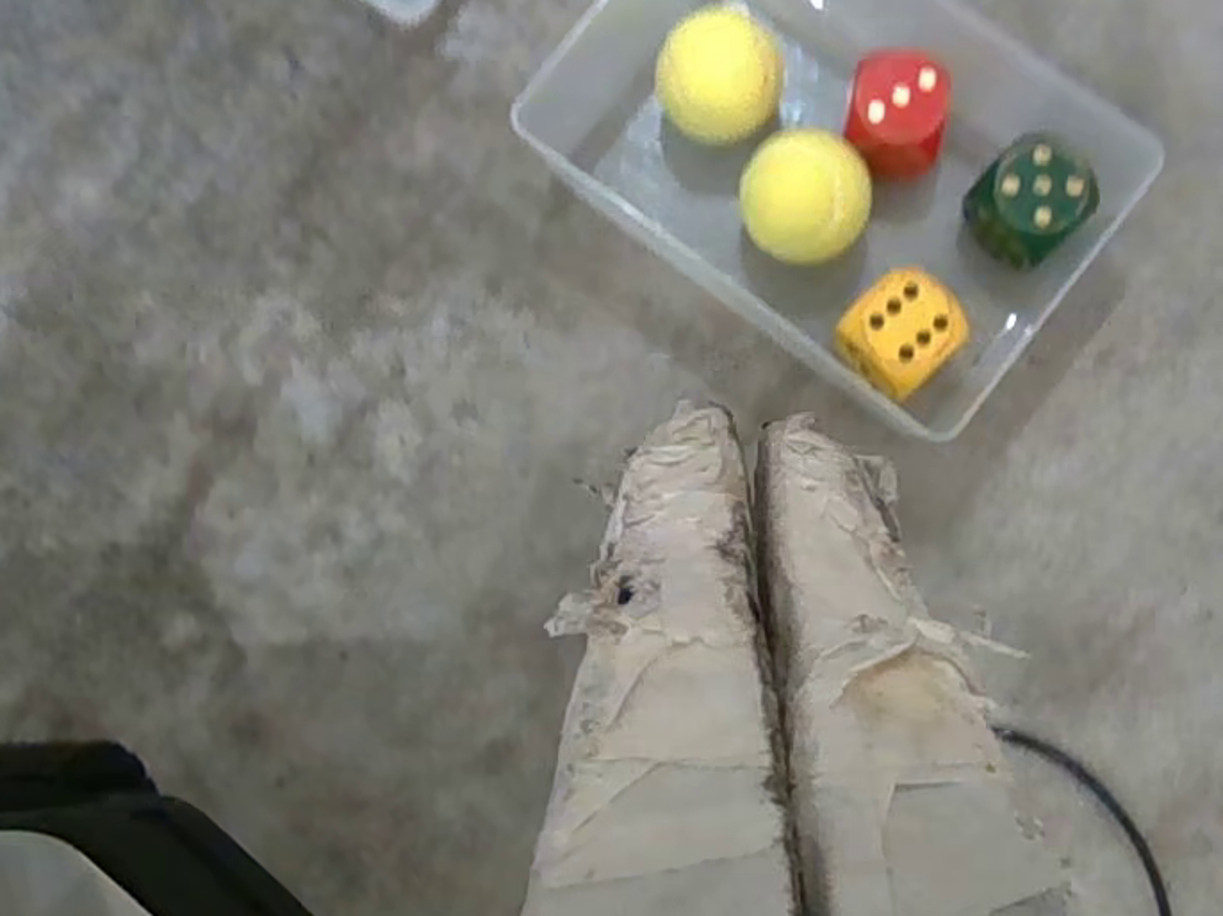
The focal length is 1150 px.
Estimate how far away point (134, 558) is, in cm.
62.3
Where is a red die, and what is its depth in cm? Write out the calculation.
Pixel: (901, 86)
Endpoints: (886, 178), (908, 49)
Span in pixels = √((908 − 886)² + (178 − 49)²) = 131 px
True span ≈ 6.2 cm
Distance from the camera = focal length × true span ÷ span in pixels = 1150 × 6.2 ÷ 131 = 54.4 cm
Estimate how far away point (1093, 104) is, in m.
0.534
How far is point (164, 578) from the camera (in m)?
0.621
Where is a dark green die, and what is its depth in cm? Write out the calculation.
Pixel: (1027, 202)
Endpoints: (992, 162), (1066, 236)
Span in pixels = √((1066 − 992)² + (236 − 162)²) = 105 px
True span ≈ 5.0 cm
Distance from the camera = focal length × true span ÷ span in pixels = 1150 × 5.0 ÷ 105 = 54.8 cm
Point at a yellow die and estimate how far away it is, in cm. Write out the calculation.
Pixel: (901, 332)
Endpoints: (859, 371), (946, 287)
Span in pixels = √((946 − 859)² + (371 − 287)²) = 121 px
True span ≈ 5.7 cm
Distance from the camera = focal length × true span ÷ span in pixels = 1150 × 5.7 ÷ 121 = 54.2 cm
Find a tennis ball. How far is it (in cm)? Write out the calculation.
Pixel: (719, 73)
Endpoints: (689, 17), (748, 133)
Span in pixels = √((748 − 689)² + (133 − 17)²) = 130 px
True span ≈ 6.4 cm
Distance from the camera = focal length × true span ÷ span in pixels = 1150 × 6.4 ÷ 130 = 56.6 cm
